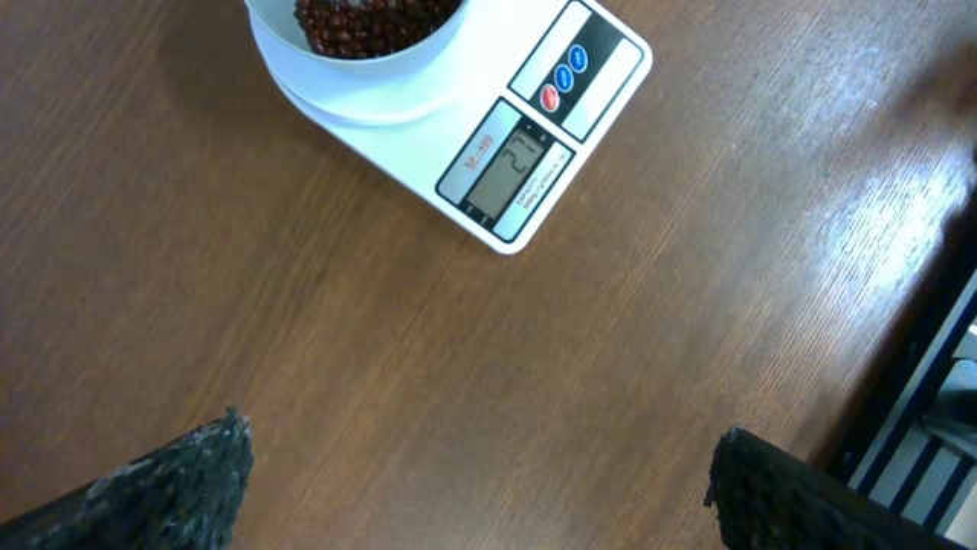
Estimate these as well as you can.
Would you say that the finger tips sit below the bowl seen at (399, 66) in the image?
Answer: Yes.
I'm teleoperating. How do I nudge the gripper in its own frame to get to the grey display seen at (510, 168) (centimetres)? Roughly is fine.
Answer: Estimate: 1 cm to the right, 0 cm up and 22 cm forward.
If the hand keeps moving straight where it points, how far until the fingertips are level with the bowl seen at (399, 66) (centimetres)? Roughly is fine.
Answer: Estimated 20 cm.
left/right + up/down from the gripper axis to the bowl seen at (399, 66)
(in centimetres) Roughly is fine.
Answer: Roughly 5 cm to the left and 6 cm up.
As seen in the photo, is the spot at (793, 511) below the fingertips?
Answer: Yes.
